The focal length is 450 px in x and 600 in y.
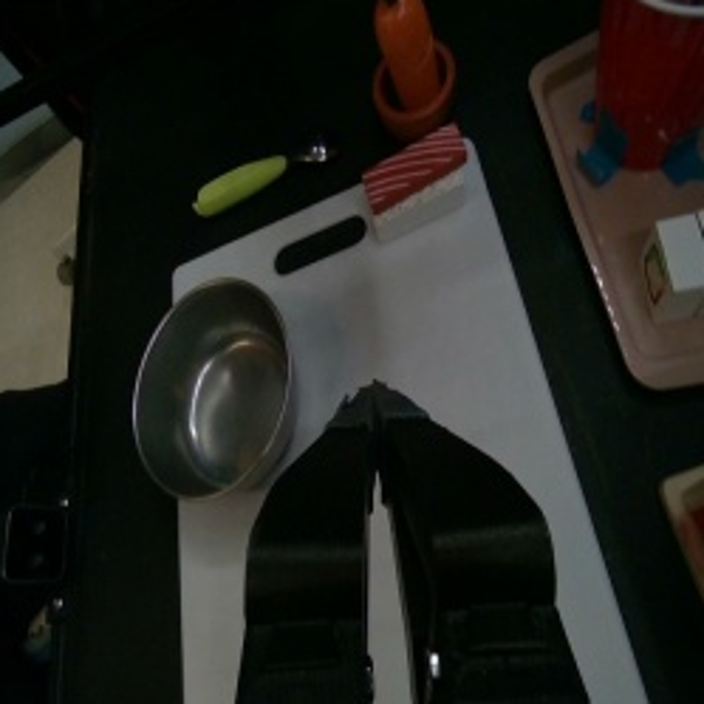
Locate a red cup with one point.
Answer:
[663, 63]

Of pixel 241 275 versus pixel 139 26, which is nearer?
pixel 241 275

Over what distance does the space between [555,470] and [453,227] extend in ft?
0.49

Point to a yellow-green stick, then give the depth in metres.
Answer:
(241,188), 0.393 metres

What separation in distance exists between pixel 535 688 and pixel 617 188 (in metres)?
0.32

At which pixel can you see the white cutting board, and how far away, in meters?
(484, 363), 0.301 meters

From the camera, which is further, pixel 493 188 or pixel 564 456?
pixel 493 188

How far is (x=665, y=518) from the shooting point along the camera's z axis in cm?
25.0

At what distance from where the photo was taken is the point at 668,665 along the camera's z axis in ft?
0.76

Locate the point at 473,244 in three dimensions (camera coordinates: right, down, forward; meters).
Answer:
(0.090, -0.060, 0.330)

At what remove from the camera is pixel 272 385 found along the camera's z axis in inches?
13.16

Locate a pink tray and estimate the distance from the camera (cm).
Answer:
(617, 264), 29.5 cm

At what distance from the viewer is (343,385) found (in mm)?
322

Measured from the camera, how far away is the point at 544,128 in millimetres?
330

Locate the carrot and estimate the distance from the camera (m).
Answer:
(408, 46), 0.313 m

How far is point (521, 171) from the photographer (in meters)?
0.34

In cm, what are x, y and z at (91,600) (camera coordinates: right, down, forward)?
(-19.4, 13.9, 32.8)

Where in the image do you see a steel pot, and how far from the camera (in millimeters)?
(216, 391), 345 millimeters

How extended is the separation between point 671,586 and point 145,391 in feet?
1.11

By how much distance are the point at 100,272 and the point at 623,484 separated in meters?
0.45

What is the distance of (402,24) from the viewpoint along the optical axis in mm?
304

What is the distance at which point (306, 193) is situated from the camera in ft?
1.27
